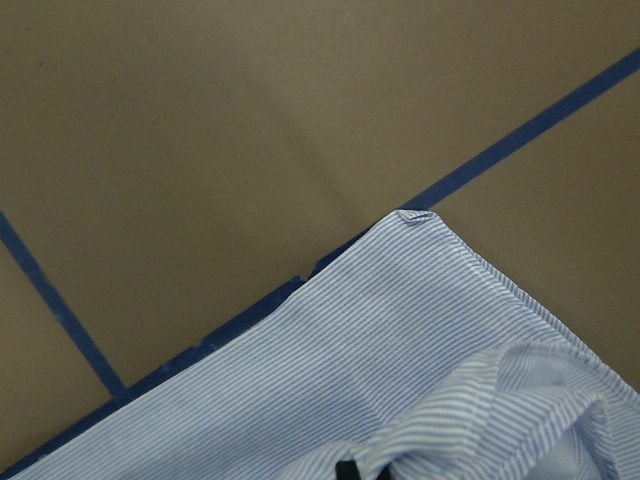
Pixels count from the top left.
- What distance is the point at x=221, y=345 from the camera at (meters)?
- roughly 0.264 m
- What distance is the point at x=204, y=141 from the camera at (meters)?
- roughly 0.259 m
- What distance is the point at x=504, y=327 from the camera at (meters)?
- roughly 0.248 m
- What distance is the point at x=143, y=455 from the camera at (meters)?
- roughly 0.267 m
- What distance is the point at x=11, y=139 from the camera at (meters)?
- roughly 0.264 m
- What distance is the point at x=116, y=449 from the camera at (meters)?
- roughly 0.267 m
